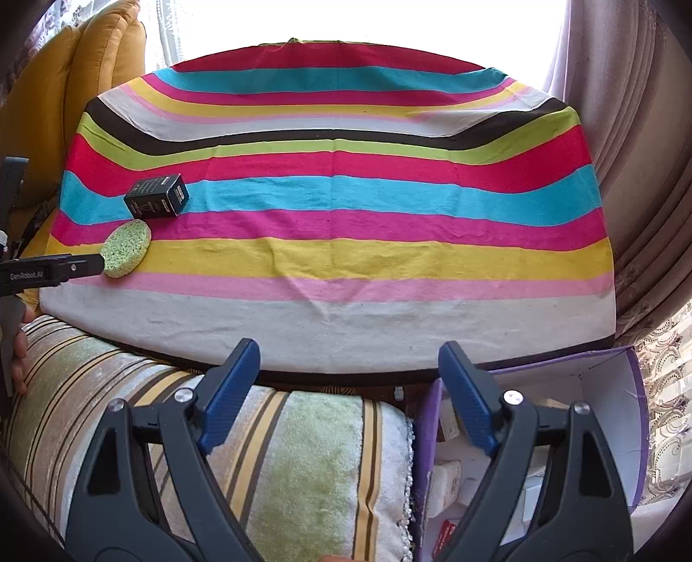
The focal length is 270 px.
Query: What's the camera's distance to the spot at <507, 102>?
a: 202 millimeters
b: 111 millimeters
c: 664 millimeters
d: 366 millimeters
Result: d
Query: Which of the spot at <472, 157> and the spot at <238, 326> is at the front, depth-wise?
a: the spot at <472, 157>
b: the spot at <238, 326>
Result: b
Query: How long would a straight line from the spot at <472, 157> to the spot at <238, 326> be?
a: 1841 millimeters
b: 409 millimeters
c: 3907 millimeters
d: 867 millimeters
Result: b
